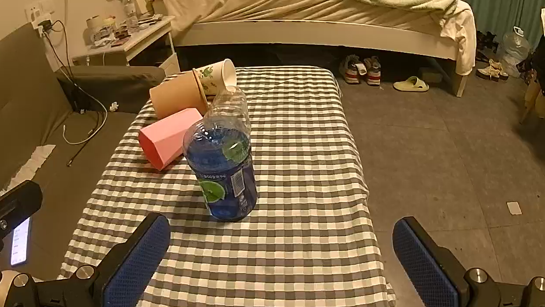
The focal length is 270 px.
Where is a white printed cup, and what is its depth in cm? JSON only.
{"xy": [218, 75], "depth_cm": 47.6}
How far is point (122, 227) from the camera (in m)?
0.292
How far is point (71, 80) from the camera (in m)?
0.828
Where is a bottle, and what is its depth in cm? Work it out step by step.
Location: (216, 143)
Endpoints: (194, 172), (252, 164)
Size in pixels = sqrt((252 - 194)^2 + (172 - 164)^2) = 59 px
Actual size: about 6.2 cm
Distance = focal length * actual size / size in pixels = 270 * 6.2 / 59 = 28.4 cm
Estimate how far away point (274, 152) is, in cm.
39.9
